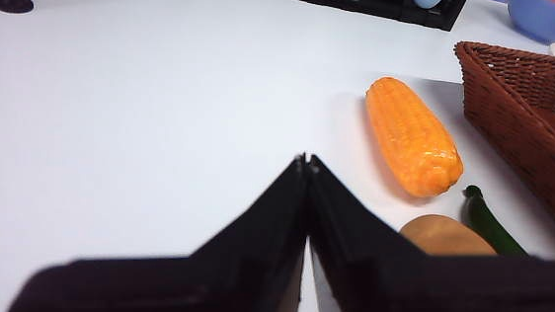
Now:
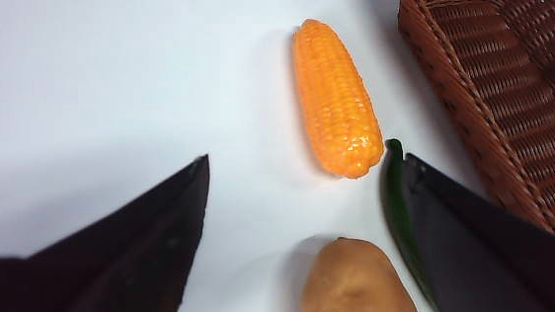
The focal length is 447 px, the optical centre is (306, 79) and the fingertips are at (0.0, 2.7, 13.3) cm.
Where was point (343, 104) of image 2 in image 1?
[418, 119]
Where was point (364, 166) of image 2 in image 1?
[445, 173]
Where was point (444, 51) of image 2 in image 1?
[516, 101]
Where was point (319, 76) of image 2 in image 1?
[393, 104]
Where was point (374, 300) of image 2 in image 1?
[472, 241]
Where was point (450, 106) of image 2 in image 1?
[530, 169]
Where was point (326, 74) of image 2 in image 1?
[400, 101]
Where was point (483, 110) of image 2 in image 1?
out of view
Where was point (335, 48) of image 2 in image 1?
[407, 88]
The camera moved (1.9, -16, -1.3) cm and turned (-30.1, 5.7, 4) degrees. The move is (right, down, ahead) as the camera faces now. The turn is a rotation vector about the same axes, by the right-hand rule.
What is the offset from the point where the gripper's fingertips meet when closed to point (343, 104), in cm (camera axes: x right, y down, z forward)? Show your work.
Match in image 1: (418, 119)
Lens distortion: small
Corrected for the turn = (418, 119) rotated by (30.1, -5.7, -4) degrees = (374, -135)
Shift in y = -135 - 104 = -239 px
Pixels from centre = -135 - 79 = -214 px
Depth = (focal length · move down - pixels from centre · move ahead) / shift = (447 · (-16) - (-214) · (-1.3)) / (-239) = (-7152 - 278.2) / (-239) = -7430.2 / (-239) = 31.1 cm
Right of the camera = (x - centre x) · depth / focal length = (343 - 306) · 31.1 / 447 = 2.6 cm
Down from the camera = (y - centre y) · depth / focal length = (104 - 79) · 31.1 / 447 = 1.7 cm
Offset = (right, down, depth) - fingertips = (2.6, 1.7, 31.1) - (0.0, 2.7, 13.3) = (2.6, -1.0, 17.8) cm
Between the fingers? no
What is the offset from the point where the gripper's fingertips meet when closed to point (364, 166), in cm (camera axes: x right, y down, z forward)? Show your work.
Match in image 1: (445, 173)
Lens distortion: small
Corrected for the turn = (445, 173) rotated by (30.1, -5.7, -4) degrees = (398, -76)
Shift in y = -76 - 166 = -242 px
Pixels from centre = -76 - 79 = -155 px
Depth = (focal length · move down - pixels from centre · move ahead) / shift = (447 · (-16) - (-155) · (-1.3)) / (-242) = (-7152 - 201.5) / (-242) = -7353.5 / (-242) = 30.4 cm
Right of the camera = (x - centre x) · depth / focal length = (364 - 306) · 30.4 / 447 = 3.9 cm
Down from the camera = (y - centre y) · depth / focal length = (166 - 79) · 30.4 / 447 = 5.9 cm
Offset = (right, down, depth) - fingertips = (3.9, 5.9, 30.4) - (0.0, 2.7, 13.3) = (3.9, 3.2, 17.1) cm
Between the fingers? no
